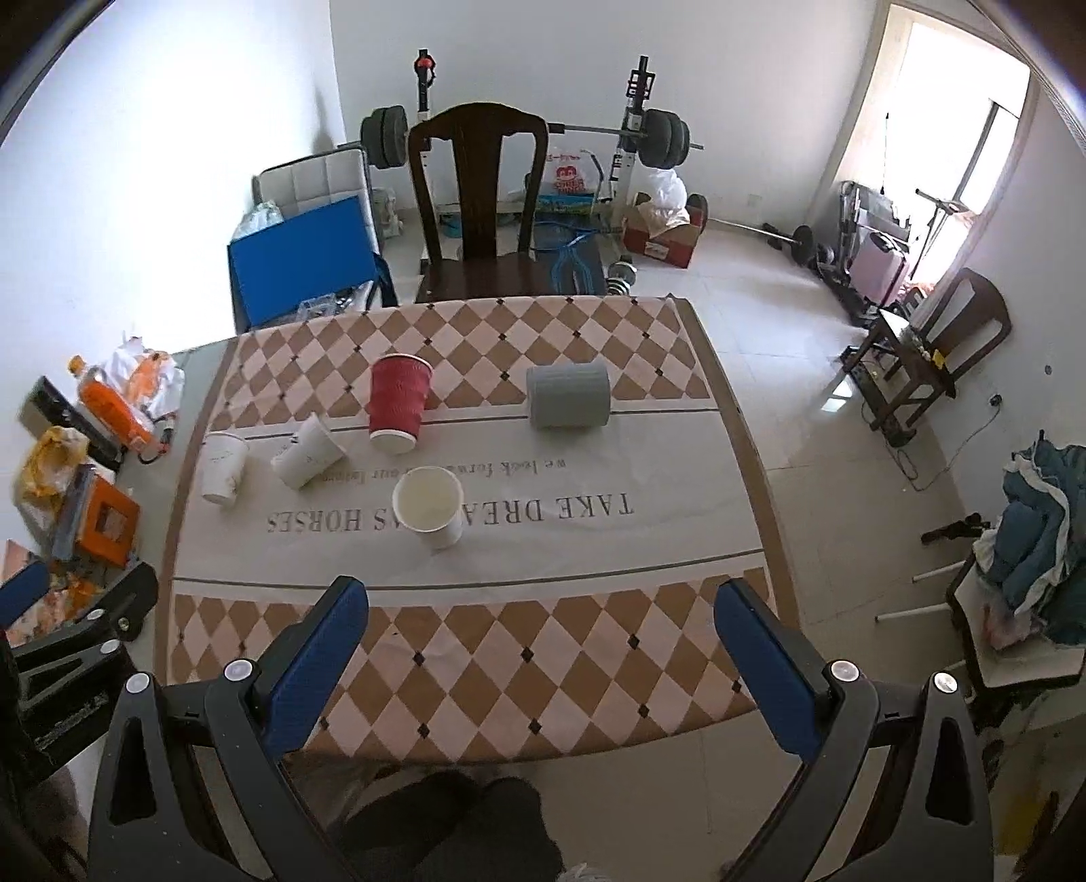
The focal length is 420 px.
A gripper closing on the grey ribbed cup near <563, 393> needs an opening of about 10.4 cm.
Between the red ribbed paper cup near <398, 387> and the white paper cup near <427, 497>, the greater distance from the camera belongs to the red ribbed paper cup.
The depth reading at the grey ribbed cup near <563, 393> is 51.5 cm.
